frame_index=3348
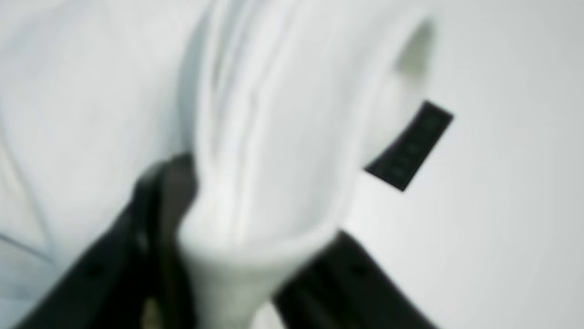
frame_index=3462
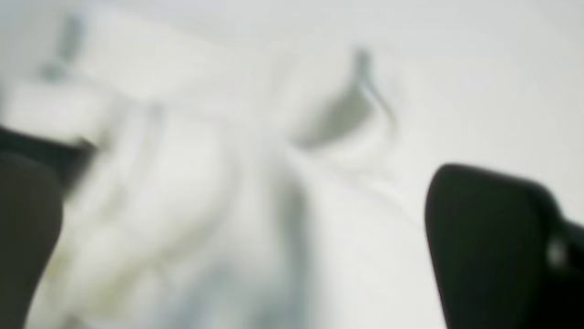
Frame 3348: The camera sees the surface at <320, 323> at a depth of 0.08 metres.
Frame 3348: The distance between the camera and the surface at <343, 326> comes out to 0.07 metres.
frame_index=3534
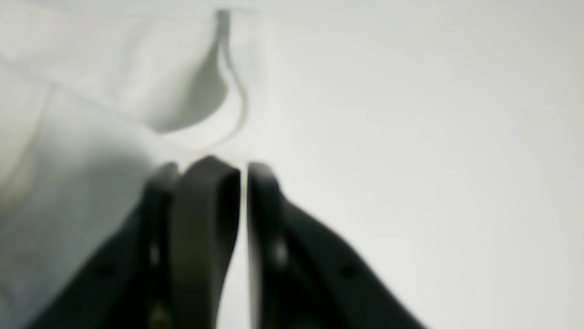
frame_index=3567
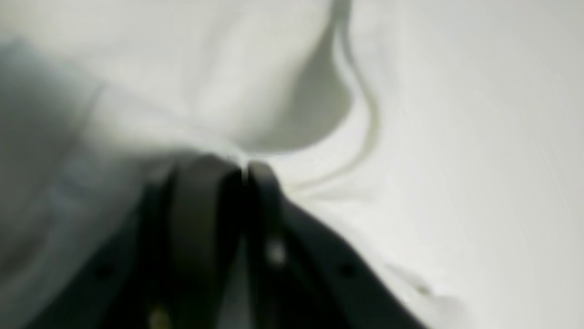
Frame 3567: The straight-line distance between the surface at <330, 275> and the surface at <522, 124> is 0.15 metres.
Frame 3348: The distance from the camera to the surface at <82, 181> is 0.21 metres.
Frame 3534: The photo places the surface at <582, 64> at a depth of 0.31 metres.
